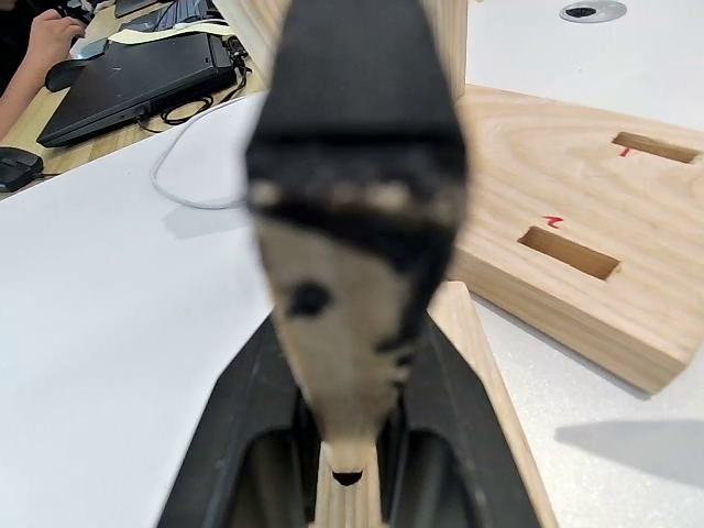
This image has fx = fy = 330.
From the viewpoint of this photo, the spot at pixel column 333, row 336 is 0.044 metres away.
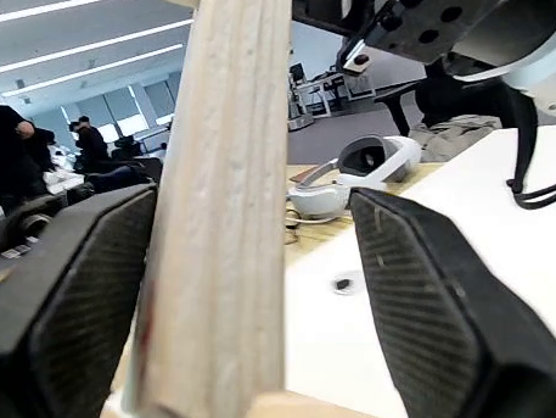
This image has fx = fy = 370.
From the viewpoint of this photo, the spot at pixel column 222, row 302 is 0.075 metres away.
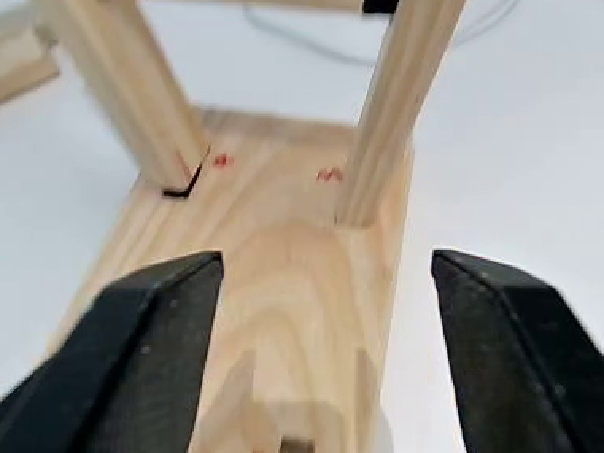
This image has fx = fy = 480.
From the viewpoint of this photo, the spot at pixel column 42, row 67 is 0.327 metres away.
